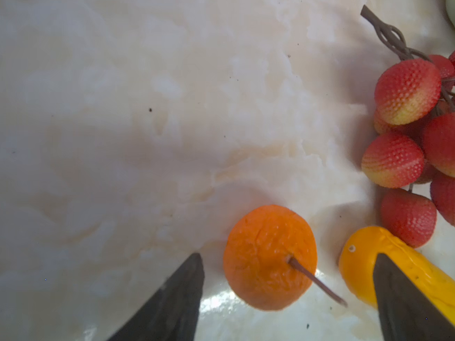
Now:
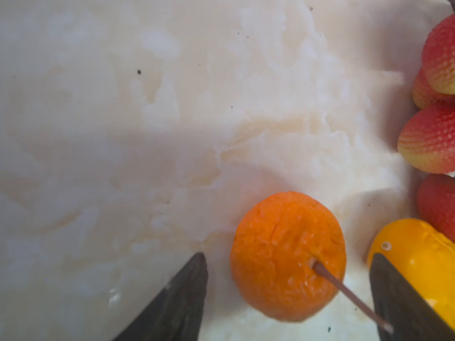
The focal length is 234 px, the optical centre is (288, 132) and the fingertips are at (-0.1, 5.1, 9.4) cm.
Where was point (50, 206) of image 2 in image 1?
[74, 220]
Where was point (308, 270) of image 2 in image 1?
[285, 264]
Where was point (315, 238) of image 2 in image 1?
[290, 239]
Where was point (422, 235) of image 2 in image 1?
[380, 239]
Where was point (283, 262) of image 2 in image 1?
[265, 258]
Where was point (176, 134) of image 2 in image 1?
[179, 160]
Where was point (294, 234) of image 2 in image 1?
[274, 236]
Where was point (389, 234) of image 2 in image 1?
[355, 239]
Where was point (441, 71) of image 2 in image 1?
[387, 108]
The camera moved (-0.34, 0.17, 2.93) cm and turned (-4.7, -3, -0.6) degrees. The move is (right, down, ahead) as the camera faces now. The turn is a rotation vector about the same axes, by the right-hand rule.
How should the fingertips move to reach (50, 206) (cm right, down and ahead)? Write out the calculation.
Match in image 1: (74, 220)
Lens distortion: small
With the camera's turn undone = (74, 220) rotated by (4.7, 3, 0.6) degrees = (100, 193)
Parallax in x = 100 - 50 = 50 px
Pixels from centre = 100 - 288 = -188 px
Depth = (focal length × move right - pixels from centre × move ahead) / parallax = (234 × (-0.34) - (-188) × 2.93) / 50 = (-79.56 - (-550.84)) / 50 = 471.28 / 50 = 9.4 cm
Right of the camera ≈ -9.6 cm
Down from the camera ≈ 2.8 cm
From the fingertips = (right, down, depth) - fingertips = (-9.6, 2.8, 9.4) - (-0.1, 5.1, 9.4) = (-9.5, -2.3, 0.0) cm
Between the fingers? no
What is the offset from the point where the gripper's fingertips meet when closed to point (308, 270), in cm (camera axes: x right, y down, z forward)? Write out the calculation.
Match in image 1: (285, 264)
Lens distortion: small, but non-square pixels can throw off triangulation
Depth by eye ≈ 8.7 cm
Right of the camera ≈ 0.8 cm
Down from the camera ≈ 4.8 cm
From the fingertips = (right, down, depth) - fingertips = (0.8, 4.8, 8.7) - (-0.1, 5.1, 9.4) = (0.9, -0.3, -0.7) cm
Between the fingers? yes
